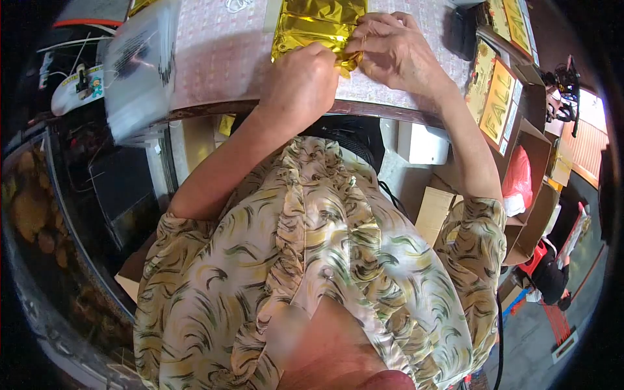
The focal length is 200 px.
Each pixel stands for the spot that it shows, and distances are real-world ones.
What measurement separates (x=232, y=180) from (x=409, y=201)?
3.770 feet

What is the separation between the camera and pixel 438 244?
0.248 m

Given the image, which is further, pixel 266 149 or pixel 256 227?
pixel 266 149

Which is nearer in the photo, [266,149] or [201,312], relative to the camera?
[201,312]

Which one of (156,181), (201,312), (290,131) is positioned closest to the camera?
(201,312)

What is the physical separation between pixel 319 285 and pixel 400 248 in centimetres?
8.9

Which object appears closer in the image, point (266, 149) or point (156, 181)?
point (266, 149)

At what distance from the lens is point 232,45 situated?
244 millimetres

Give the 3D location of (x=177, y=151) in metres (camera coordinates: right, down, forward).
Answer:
(-0.814, -0.269, 1.046)

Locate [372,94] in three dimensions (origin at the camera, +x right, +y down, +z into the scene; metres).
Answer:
(0.099, -0.153, 0.268)

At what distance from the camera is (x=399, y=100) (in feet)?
0.871

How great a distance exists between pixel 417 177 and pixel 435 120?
2.899 feet

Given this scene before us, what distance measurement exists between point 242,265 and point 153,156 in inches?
46.50

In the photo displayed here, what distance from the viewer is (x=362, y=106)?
0.274 meters

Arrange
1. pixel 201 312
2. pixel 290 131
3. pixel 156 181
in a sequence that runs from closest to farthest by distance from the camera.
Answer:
pixel 201 312 → pixel 290 131 → pixel 156 181

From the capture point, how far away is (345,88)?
0.885 ft

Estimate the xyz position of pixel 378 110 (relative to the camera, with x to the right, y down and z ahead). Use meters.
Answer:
(0.107, -0.128, 0.272)

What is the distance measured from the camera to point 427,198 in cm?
90.1

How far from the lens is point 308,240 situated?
17.7cm

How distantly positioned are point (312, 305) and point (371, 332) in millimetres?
58

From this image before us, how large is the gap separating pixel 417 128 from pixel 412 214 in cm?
59.9

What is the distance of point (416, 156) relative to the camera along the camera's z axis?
0.854 metres

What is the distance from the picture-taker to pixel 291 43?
0.777ft
